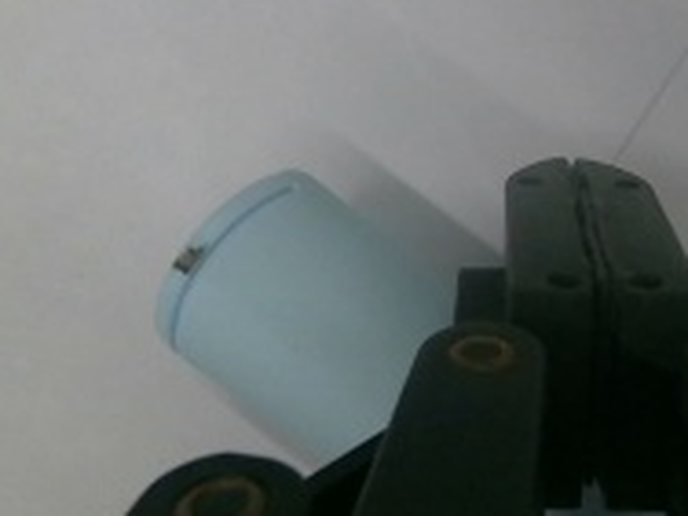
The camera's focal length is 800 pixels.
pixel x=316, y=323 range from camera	11.0 cm
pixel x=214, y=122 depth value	14.1 cm
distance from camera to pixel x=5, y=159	15.3 cm
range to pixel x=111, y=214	14.6 cm
